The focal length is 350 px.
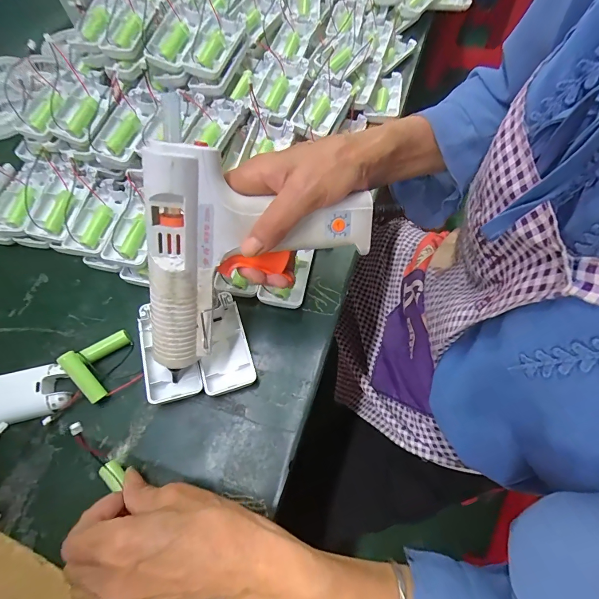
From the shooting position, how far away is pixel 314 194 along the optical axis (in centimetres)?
23.2

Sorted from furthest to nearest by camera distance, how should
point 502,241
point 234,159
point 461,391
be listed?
point 234,159 → point 461,391 → point 502,241

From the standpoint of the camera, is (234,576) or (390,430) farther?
(390,430)

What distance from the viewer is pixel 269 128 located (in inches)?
15.06

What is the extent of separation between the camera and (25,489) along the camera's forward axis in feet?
0.93

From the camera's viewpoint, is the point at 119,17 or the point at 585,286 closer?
the point at 585,286

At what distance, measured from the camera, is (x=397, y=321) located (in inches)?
21.47

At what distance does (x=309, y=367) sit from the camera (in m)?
0.32

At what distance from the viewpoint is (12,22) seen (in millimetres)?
600

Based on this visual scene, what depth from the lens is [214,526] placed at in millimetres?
213

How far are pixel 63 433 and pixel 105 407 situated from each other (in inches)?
1.50

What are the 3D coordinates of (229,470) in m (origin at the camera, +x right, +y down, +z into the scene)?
(-0.057, 0.140, 0.284)

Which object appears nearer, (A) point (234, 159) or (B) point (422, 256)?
(A) point (234, 159)

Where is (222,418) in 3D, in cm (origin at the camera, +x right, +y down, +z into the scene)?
(-6.7, 10.3, 30.2)

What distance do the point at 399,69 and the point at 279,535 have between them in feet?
1.89

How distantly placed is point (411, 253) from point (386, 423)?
0.27 meters

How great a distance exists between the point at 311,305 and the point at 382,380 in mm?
226

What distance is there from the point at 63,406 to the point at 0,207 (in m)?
0.24

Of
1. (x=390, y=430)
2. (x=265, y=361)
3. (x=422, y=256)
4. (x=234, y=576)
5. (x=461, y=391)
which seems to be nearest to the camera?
(x=234, y=576)

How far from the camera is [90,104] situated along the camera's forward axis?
38.4cm

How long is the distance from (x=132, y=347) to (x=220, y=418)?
113mm

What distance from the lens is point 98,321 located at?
345 mm

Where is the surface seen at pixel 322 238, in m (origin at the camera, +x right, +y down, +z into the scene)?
(0.017, -0.046, 0.263)
